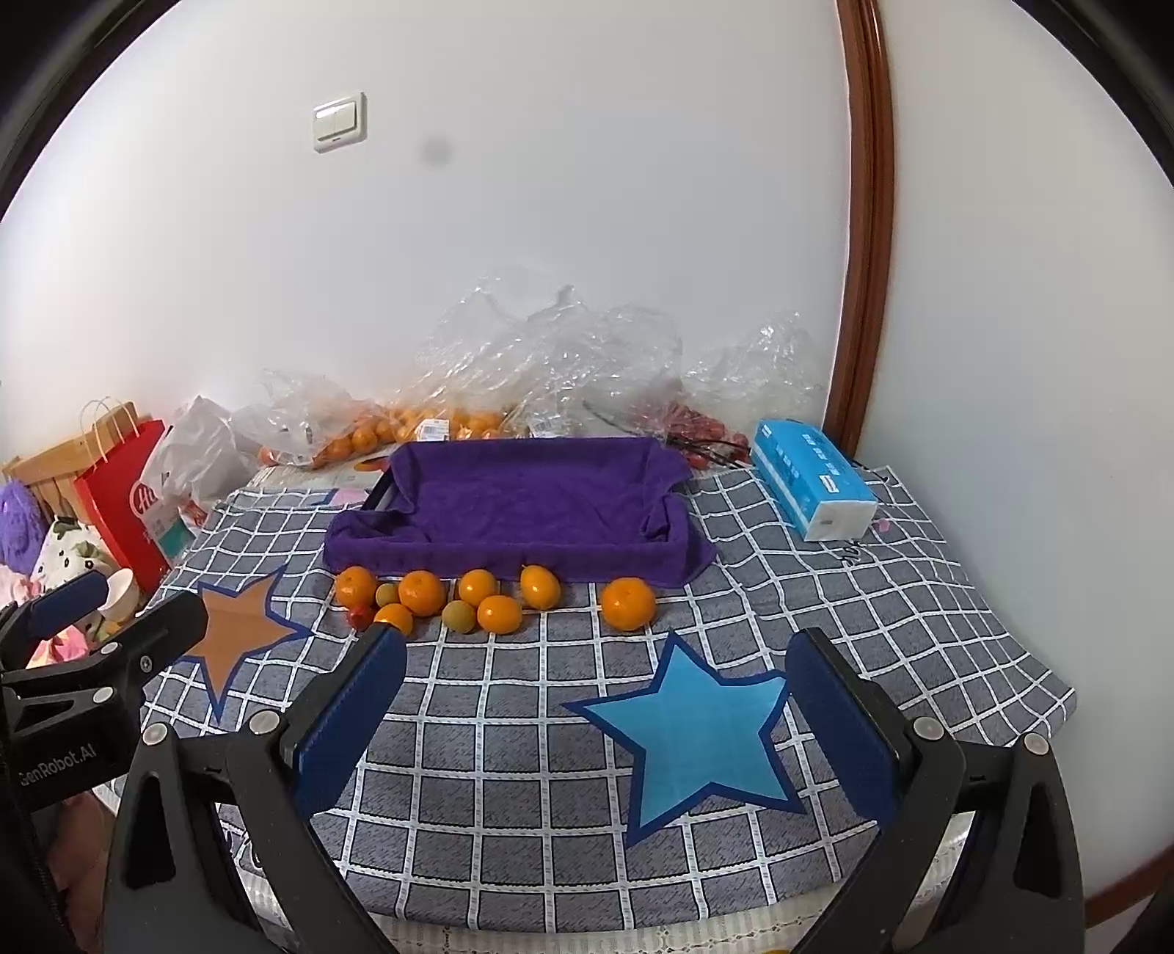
Suppose a gap were cut just big enough for the large orange @ [625, 601] to drop through. Could the blue tissue box @ [817, 488] be dropped through it?

No

Which one would be too big for the other's tight-fitting case, the blue tissue box @ [817, 488] or the large orange @ [625, 601]?

The blue tissue box

